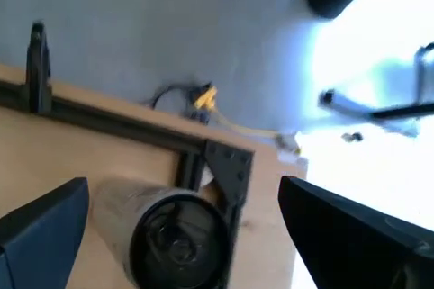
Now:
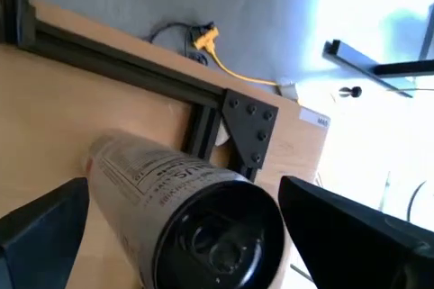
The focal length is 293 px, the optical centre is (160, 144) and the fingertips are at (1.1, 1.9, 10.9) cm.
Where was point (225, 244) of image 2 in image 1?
[183, 241]
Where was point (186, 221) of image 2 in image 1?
[155, 222]
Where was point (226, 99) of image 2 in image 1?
[207, 147]
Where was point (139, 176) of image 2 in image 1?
[128, 200]
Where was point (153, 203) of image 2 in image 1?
[130, 213]
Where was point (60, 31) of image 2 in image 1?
[72, 102]
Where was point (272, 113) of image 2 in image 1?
[249, 157]
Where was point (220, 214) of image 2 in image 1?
[180, 219]
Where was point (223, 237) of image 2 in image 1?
[182, 236]
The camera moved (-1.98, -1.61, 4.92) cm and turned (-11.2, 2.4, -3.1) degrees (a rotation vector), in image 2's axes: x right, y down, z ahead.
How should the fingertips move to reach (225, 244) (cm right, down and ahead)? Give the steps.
Same point in image 1: (183, 241)
Lens distortion: small
Corrected for the turn = (183, 241) rotated by (11.2, -2.4, 3.1) degrees = (166, 181)
Shift in y = 181 − 244 = -63 px
Pixels from centre = 181 − 144 = 37 px
Depth = (focal length × move down − pixels from centre × move ahead) ÷ shift = (293 × (-1.61) − 37 × 4.92) ÷ (-63) = (-471.73 − 182.04) ÷ (-63) = -653.77 ÷ (-63) = 10.4 cm
Right of the camera = (x − centre x) × depth ÷ focal length = (225 − 160) × 10.4 ÷ 293 = 2.3 cm
Down from the camera = (y − centre y) × depth ÷ focal length = (244 − 144) × 10.4 ÷ 293 = 3.5 cm
From the fingertips = (right, down, depth) − fingertips = (2.3, 3.5, 10.4) − (1.1, 1.9, 10.9) = (1.2, 1.6, -0.5) cm
Between the fingers? maybe
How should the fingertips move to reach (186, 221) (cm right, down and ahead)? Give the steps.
Same point in image 1: (155, 222)
Lens distortion: small
Corrected for the turn = (155, 222) rotated by (11.2, -2.4, 3.1) degrees = (140, 162)
Shift in y = 162 − 221 = -59 px
Pixels from centre = 162 − 144 = 18 px
Depth = (focal length × move down − pixels from centre × move ahead) ÷ shift = (293 × (-1.61) − 18 × 4.92) ÷ (-59) = (-471.73 − 88.56) ÷ (-59) = -560.29 ÷ (-59) = 9.5 cm
Right of the camera = (x − centre x) × depth ÷ focal length = (186 − 160) × 9.5 ÷ 293 = 0.8 cm
Down from the camera = (y − centre y) × depth ÷ focal length = (221 − 144) × 9.5 ÷ 293 = 2.5 cm
From the fingertips = (right, down, depth) − fingertips = (0.8, 2.5, 9.5) − (1.1, 1.9, 10.9) = (-0.3, 0.6, -1.4) cm
Between the fingers? yes
